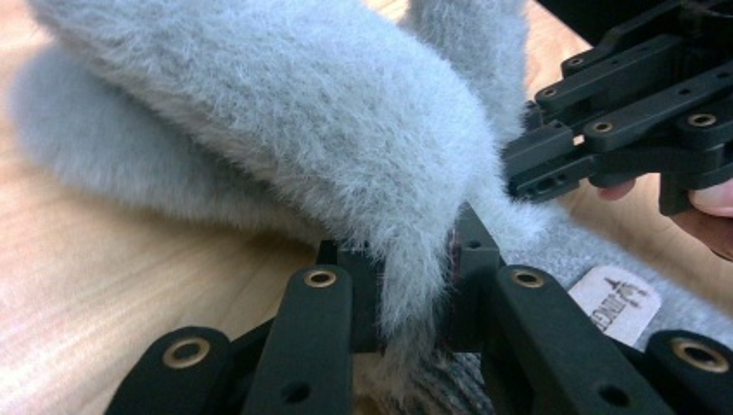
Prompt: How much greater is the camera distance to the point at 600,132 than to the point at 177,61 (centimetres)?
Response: 3.2 centimetres

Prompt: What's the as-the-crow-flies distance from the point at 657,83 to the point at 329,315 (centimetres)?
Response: 14.8 centimetres

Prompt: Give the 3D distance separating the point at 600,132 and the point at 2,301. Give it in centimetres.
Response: 17.2 centimetres

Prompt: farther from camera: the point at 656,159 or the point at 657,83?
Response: the point at 657,83

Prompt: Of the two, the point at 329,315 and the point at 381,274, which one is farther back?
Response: the point at 381,274

